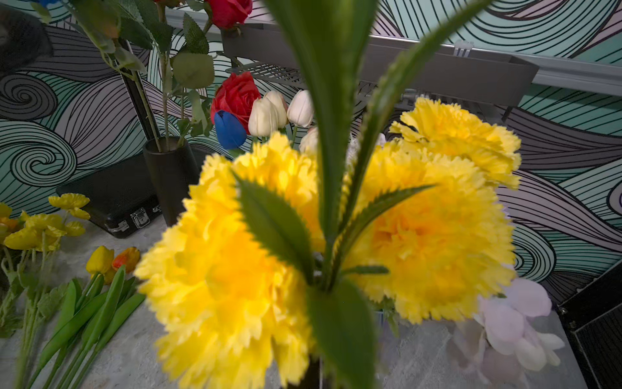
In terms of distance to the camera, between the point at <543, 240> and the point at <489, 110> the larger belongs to the point at <543, 240>.
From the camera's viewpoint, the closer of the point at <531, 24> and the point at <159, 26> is the point at <159, 26>.
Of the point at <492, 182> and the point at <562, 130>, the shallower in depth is the point at <492, 182>.
